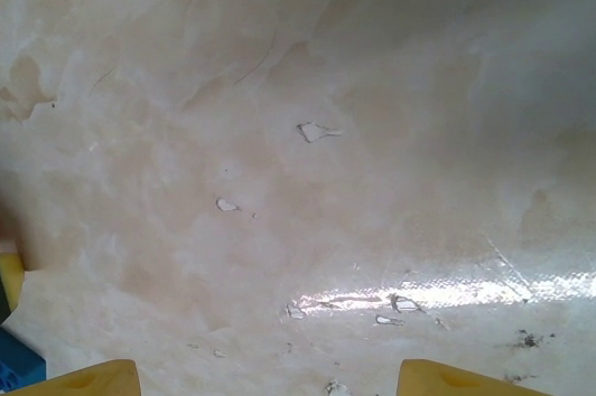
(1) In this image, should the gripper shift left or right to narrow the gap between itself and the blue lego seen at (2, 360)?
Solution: left
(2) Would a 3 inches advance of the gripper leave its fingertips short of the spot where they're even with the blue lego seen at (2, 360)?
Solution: yes
